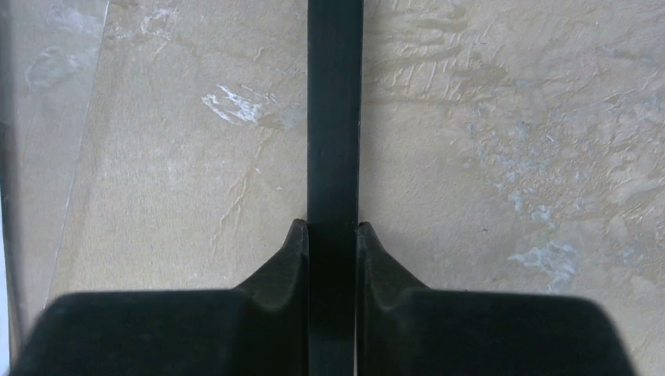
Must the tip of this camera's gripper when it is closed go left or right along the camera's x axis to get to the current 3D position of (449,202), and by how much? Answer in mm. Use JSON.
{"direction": "right", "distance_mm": 51}

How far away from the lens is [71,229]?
15.1cm

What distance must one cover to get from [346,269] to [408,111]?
0.071 m

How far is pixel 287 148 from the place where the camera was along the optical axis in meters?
0.147

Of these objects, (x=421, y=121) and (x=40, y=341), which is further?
(x=421, y=121)

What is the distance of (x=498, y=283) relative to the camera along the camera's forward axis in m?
0.159

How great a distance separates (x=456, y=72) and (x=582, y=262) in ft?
0.349

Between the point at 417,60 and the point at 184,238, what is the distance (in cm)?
12.8

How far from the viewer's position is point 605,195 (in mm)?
152

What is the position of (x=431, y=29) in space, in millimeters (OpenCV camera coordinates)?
(38, -68, 140)

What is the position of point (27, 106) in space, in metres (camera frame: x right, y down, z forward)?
(-0.132, -0.037, 0.142)

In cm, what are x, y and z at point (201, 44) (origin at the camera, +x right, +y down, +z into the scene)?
(-5.7, -6.2, 13.9)

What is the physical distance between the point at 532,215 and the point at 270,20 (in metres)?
0.142

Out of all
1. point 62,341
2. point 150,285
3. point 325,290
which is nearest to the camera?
point 62,341

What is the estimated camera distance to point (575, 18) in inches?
5.49

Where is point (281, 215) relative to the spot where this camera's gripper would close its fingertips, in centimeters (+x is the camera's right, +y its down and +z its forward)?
(-2.4, -0.6, 0.2)

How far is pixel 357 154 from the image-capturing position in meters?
0.133

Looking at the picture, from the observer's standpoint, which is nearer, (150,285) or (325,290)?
(325,290)

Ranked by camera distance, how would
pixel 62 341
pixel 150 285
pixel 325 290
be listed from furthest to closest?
pixel 150 285 > pixel 325 290 > pixel 62 341

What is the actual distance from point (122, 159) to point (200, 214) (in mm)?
41

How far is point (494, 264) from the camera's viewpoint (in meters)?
0.157

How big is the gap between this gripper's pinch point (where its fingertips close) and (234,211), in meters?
0.045

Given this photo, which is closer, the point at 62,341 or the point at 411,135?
the point at 62,341

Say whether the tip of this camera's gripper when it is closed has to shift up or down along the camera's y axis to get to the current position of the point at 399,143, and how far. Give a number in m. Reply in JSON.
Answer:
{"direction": "up", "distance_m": 0.037}

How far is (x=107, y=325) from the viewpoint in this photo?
0.032m

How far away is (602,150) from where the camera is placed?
149mm

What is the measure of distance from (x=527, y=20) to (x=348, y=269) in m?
0.126
